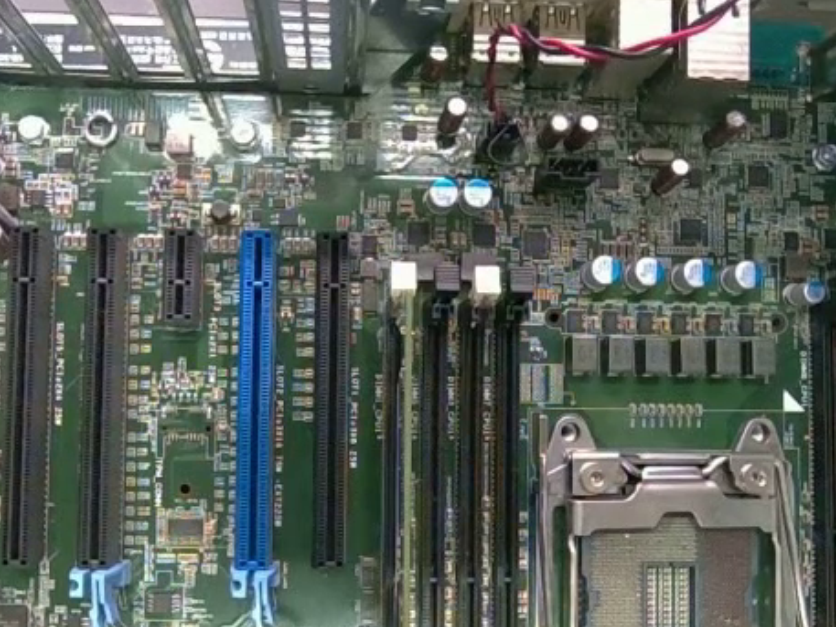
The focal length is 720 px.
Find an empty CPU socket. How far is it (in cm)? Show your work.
Pixel: (675, 578)
Opposite edges: (539, 570), (799, 577)
Span in the image = √((799 - 539)² + (577 - 570)²) = 260 px
True span ≈ 7.6 cm
Distance = focal length · true span / span in the image = 720 · 7.6 / 260 = 21.0 cm
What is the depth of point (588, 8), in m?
0.19
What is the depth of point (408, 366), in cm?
19.8
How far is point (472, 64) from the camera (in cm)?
19.8
